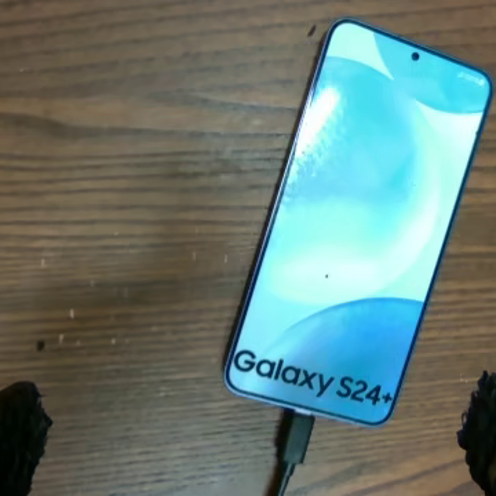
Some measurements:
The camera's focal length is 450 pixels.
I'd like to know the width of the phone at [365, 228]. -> about 7.4 centimetres
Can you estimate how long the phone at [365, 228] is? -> about 15.6 centimetres
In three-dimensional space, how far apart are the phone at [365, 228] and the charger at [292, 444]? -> about 9.5 centimetres
